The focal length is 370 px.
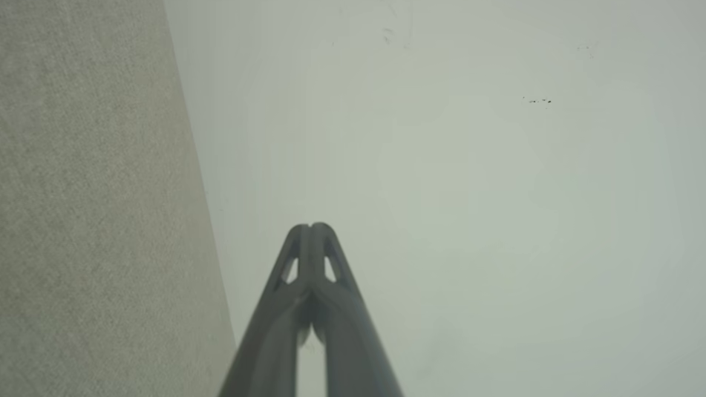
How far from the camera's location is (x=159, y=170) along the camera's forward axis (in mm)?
277

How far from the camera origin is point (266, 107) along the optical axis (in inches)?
22.36

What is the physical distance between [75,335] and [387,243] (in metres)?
0.582

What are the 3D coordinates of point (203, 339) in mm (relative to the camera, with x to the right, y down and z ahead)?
(-156, 147, 362)

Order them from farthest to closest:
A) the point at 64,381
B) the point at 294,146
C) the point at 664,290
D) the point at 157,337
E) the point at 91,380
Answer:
the point at 664,290
the point at 294,146
the point at 157,337
the point at 91,380
the point at 64,381

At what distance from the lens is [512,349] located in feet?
2.669

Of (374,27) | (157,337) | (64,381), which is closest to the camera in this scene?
(64,381)

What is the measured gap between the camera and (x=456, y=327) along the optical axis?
782 mm

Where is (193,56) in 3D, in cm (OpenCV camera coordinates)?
(-23.4, -20.8, 51.9)

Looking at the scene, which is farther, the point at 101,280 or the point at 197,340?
the point at 197,340

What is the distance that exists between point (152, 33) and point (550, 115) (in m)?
0.559

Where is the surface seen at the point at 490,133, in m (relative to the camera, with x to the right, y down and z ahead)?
(0.220, -0.104, 0.606)

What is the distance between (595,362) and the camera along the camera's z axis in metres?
0.835

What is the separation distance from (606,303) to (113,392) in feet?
2.893

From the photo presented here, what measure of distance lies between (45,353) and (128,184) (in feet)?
0.364

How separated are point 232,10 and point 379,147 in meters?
0.299

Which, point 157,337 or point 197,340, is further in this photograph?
point 197,340

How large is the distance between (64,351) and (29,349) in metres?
0.023

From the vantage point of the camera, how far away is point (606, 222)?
2.233ft

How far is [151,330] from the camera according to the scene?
0.254 meters

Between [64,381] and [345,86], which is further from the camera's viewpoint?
[345,86]

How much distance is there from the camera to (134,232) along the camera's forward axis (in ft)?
0.773

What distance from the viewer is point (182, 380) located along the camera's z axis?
0.309 m
